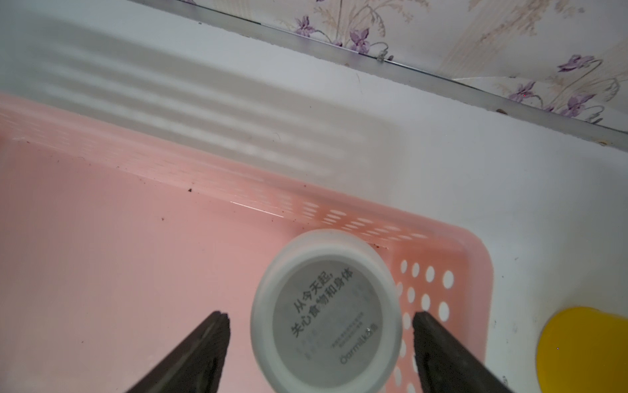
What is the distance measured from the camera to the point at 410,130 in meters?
0.205

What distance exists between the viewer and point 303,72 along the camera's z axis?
0.208m

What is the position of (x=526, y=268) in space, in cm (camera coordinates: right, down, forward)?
(18.1, 5.7, 18.9)

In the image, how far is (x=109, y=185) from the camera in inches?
6.89

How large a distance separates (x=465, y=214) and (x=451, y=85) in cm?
12.9

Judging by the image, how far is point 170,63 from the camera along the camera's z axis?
0.654ft

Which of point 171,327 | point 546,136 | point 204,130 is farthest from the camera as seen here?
point 546,136

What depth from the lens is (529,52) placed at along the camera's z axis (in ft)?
0.652

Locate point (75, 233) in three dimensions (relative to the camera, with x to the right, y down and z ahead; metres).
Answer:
(-0.178, 0.026, 0.168)

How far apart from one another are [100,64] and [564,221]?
1.407 feet

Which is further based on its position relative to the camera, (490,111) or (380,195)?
(490,111)

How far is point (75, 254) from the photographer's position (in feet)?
0.544

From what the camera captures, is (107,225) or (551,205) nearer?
(107,225)

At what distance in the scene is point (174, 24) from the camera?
0.679ft

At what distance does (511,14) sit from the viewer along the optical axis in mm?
177

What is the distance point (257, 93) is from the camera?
0.658 ft

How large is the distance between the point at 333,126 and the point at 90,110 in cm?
20.3

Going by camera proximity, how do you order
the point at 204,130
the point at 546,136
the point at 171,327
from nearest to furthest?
1. the point at 171,327
2. the point at 204,130
3. the point at 546,136

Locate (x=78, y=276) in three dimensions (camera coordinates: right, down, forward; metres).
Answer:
(-0.171, 0.054, 0.164)

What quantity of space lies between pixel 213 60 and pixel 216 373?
22.0cm

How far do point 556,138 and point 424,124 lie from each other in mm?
133
